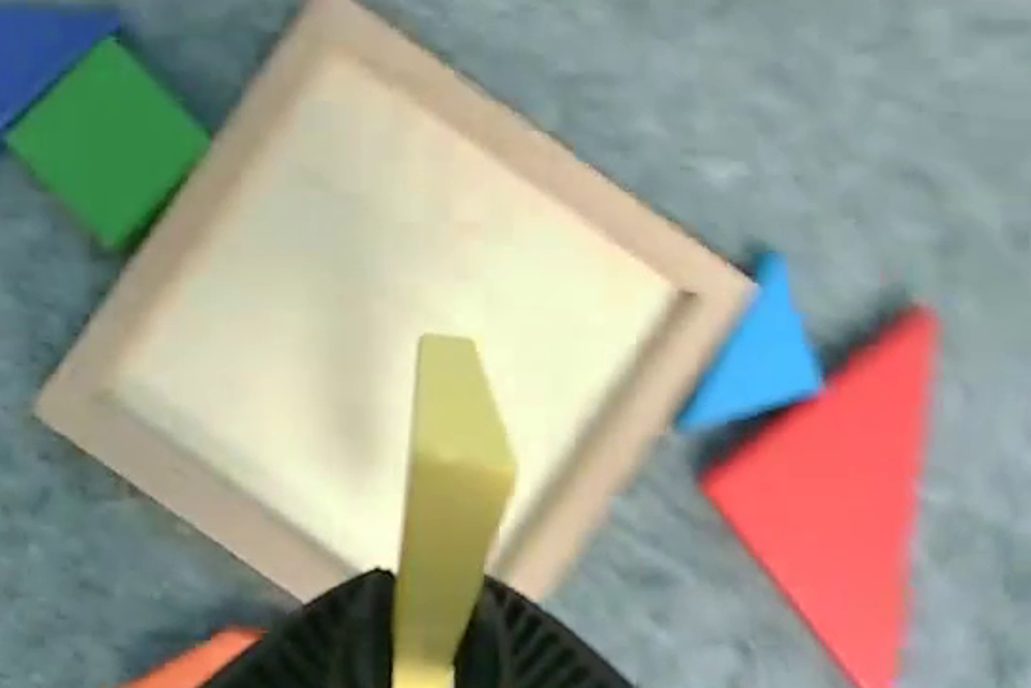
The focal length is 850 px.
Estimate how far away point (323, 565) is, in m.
0.198
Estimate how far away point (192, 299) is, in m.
0.203
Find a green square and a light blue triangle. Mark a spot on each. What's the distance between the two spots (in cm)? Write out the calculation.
Green square: pixel (109, 141), depth ≈ 19.8 cm
Light blue triangle: pixel (764, 369), depth ≈ 20.0 cm
Offset across the image ≈ 16.0 cm
Depth offset = 20.0 - 19.8 = 0.2 cm
Distance = √(offset across the image² + depth offset²) = √(16.0² + 0.2²) = 16.0 cm
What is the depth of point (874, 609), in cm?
19.7
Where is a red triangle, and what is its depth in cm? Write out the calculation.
Pixel: (819, 493)
Opposite edges: (704, 489), (914, 514)
Size in the image = √((914 - 704)² + (514 - 489)²) = 211 px
Actual size ≈ 4.8 cm
Depth = focal length · actual size / size in the image = 850 · 4.8 / 211 = 19.3 cm
